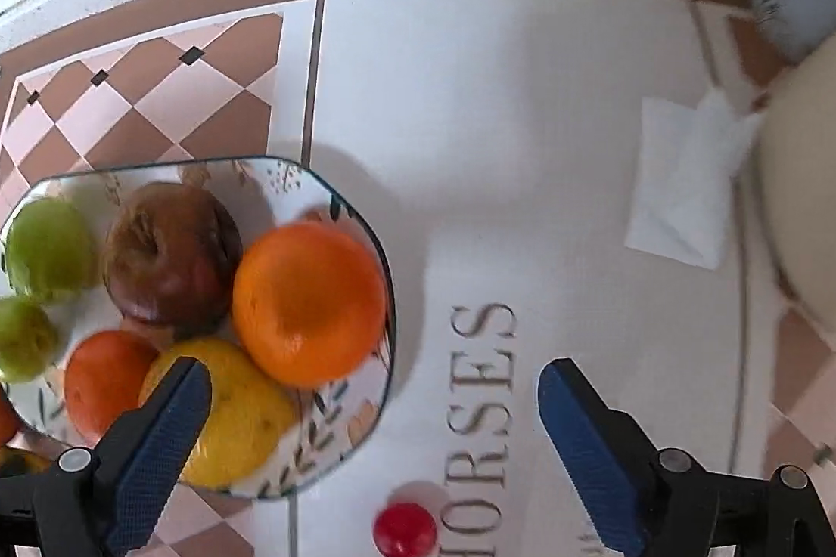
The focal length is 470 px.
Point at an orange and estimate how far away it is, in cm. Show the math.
Position in the image: (306, 288)
Endpoints: (253, 245), (363, 360)
Size in pixels = sqrt((363 - 253)^2 + (360 - 245)^2) = 159 px
Physical size ≈ 5.8 cm
Distance from the camera = focal length * physical size / size in pixels = 470 * 5.8 / 159 = 17.1 cm
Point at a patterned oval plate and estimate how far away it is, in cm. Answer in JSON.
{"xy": [264, 192], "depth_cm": 21.2}
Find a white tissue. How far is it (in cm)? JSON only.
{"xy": [693, 151], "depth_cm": 17.6}
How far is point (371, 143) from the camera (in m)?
0.227
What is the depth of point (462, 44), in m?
0.227
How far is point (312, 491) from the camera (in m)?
0.203
